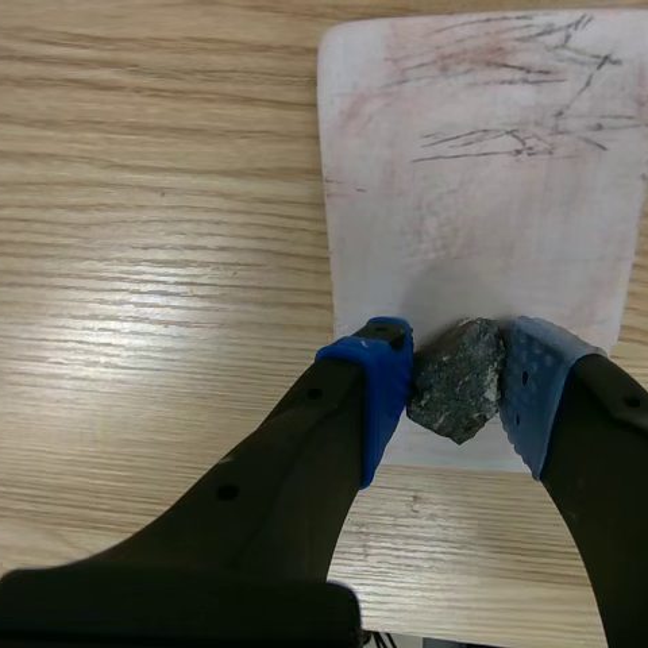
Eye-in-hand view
The dark grey mineral at x=458, y=382 is approximately 2.0 centimeters in width.
Out of the dark grey mineral at x=458, y=382 and the white streak plate at x=500, y=230, closest to the camera is the white streak plate.
